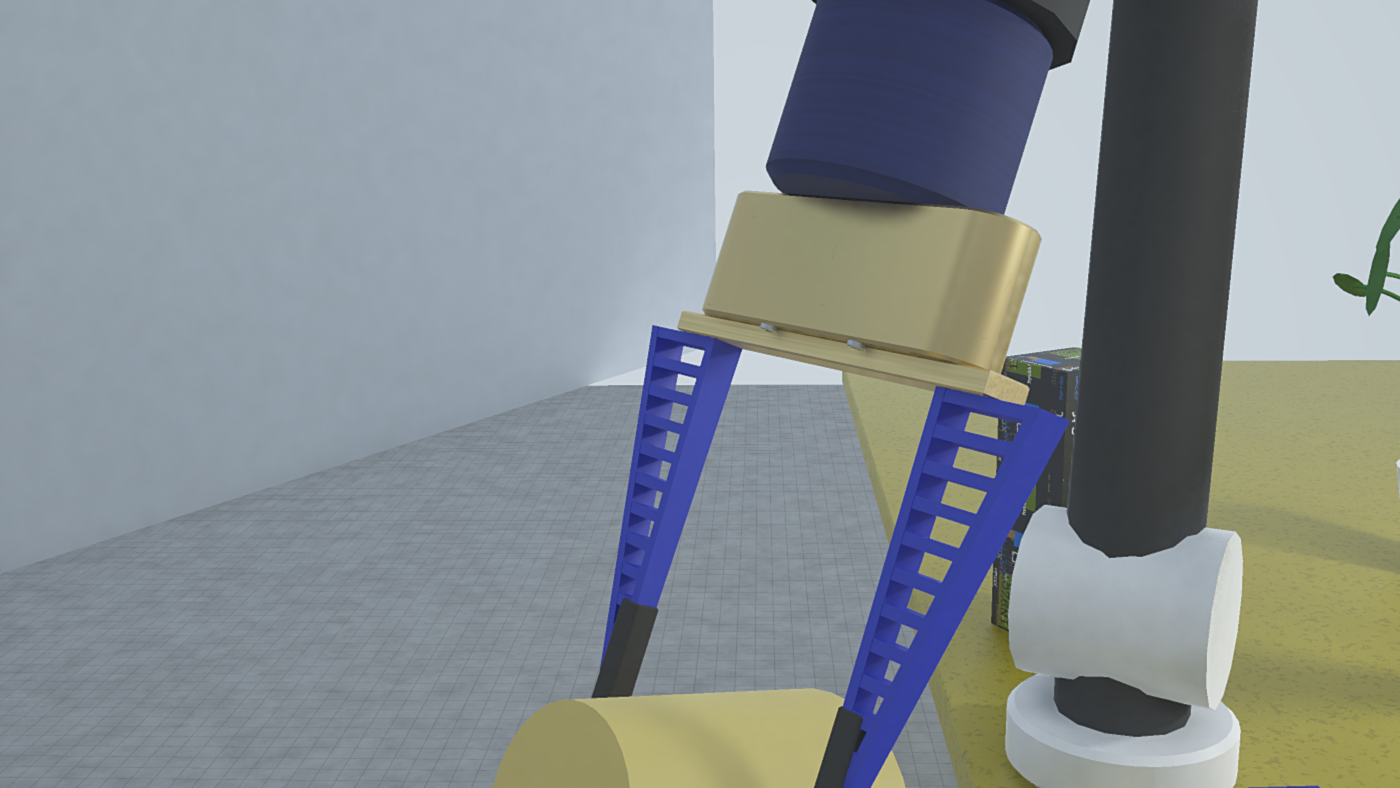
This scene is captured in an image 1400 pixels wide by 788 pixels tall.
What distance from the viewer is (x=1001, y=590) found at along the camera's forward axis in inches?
38.77

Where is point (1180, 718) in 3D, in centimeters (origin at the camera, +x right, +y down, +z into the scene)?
(26.6, 17.9, 75.3)

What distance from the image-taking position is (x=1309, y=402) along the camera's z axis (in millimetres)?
1694

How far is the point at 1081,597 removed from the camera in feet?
2.409

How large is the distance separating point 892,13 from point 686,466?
0.137m

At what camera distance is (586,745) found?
0.327m

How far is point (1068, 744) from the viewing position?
73.9 cm

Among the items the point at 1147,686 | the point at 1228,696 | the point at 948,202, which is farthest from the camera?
the point at 1228,696

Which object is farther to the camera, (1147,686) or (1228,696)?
(1228,696)

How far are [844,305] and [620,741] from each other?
0.392 ft

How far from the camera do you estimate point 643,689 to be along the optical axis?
2500 millimetres

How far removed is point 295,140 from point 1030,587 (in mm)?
3430

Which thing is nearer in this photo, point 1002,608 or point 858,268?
point 858,268

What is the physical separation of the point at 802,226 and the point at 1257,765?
57.6 cm

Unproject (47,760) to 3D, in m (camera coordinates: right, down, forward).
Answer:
(-1.082, 0.608, 2.259)

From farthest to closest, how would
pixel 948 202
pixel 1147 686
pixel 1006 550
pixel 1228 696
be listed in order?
pixel 1006 550 > pixel 1228 696 > pixel 1147 686 > pixel 948 202

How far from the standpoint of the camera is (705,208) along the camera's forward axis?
5808 millimetres

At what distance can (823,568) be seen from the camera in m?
3.128

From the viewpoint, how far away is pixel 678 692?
2.485 meters

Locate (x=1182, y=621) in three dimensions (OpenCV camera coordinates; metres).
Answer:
(0.251, 0.118, 0.708)

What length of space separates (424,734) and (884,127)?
2169mm

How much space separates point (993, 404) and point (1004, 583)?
703mm
